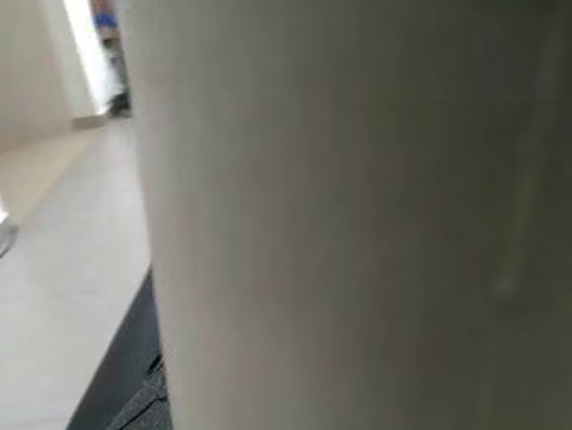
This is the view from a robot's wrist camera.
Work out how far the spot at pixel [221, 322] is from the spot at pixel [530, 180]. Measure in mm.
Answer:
28 millimeters
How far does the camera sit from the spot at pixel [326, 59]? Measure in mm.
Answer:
40 millimeters
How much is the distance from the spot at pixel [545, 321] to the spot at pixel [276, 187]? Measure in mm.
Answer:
23 millimeters
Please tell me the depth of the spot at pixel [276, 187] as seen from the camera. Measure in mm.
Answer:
44 millimeters
